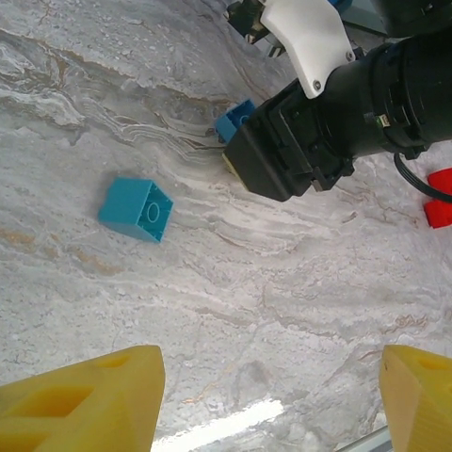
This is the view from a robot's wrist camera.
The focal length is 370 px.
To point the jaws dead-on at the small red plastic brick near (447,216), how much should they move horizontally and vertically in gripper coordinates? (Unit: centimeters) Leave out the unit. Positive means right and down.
(20.3, 9.9)
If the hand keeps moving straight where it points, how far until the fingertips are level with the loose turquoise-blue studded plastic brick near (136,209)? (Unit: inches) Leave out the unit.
5.5
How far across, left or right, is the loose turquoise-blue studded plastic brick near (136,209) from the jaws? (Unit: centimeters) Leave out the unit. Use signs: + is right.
-8.3
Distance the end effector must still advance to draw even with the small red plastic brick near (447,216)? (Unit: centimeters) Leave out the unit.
32.0
